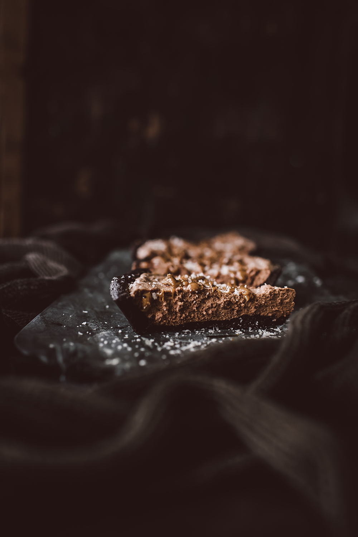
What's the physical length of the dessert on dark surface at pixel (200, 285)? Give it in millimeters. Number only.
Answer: 109
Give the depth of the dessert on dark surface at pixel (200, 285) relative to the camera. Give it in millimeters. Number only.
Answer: 239
